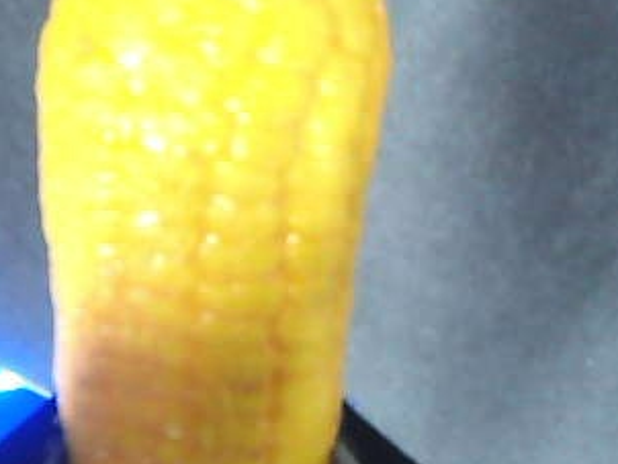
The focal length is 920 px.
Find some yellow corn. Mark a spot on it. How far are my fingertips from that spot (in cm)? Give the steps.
Where the fingertips would meet: at (213, 461), depth ≈ 12.3 cm
Yellow corn: at (215, 39), depth ≈ 9.3 cm
Ahead = object depth - fingertip depth = 9.3 - 12.3 = -3.0 cm
Right of the fingertips ≈ 0.0 cm
Down from the fingertips ≈ -5.0 cm
Straight-line distance = √(ahead² + right² + down²) = √((-3.0)² + 0.0² + (-5.0)²) = 5.8 cm
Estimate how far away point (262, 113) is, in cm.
9.5
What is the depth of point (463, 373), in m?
0.27
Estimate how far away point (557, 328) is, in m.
0.27
